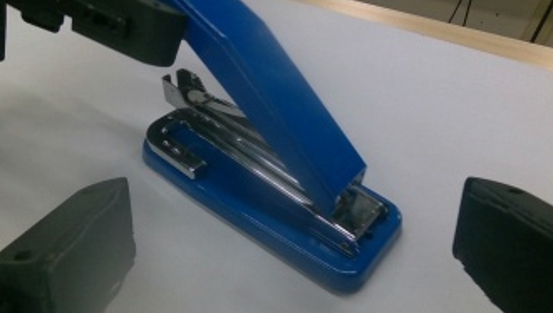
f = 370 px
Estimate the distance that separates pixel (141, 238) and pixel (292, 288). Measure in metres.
0.069 m

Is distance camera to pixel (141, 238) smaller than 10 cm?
No

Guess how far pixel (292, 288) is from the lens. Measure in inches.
5.6 in

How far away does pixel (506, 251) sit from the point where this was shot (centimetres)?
7.4 cm

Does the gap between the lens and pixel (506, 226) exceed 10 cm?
No

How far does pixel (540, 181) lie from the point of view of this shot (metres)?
0.190 m

